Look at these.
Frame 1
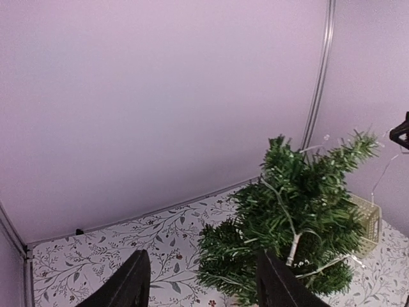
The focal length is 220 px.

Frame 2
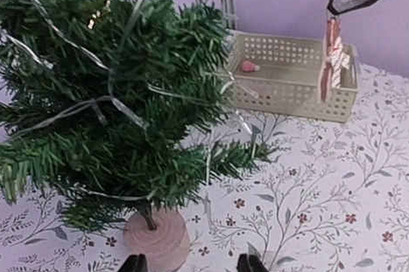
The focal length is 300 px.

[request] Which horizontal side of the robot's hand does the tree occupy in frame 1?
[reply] Right
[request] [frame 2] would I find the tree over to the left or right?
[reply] Left
